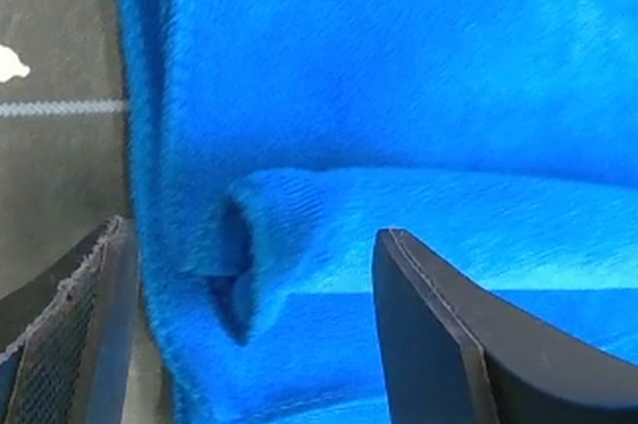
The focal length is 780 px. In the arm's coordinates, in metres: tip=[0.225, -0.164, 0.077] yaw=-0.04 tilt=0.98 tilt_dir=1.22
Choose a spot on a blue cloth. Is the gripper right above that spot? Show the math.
Blue cloth: pixel (589, 79)
Spot straight below the gripper: (171, 229)
Offset right in the picture ~ 0.146 m
Offset up in the picture ~ 0.046 m
Picture right, in the arm's axes = (cos(yaw), sin(yaw)) = (cos(-0.04), sin(-0.04)) = (0.999, -0.040)
Picture up, in the arm's axes = (-sin(yaw), cos(yaw)) = (0.040, 0.999)
Move = offset right * picture right + offset up * picture up = 0.146 * (0.999, -0.040) + 0.046 * (0.040, 0.999) = (0.148, 0.040) m
New position = tip + move = (0.225, -0.164) + (0.148, 0.040) = (0.373, -0.124) m
Length of the move = sqrt(0.148**2 + 0.040**2) = 0.153 m
Lined up (within 0.02 m)? 0.153 >= 0.02, so no
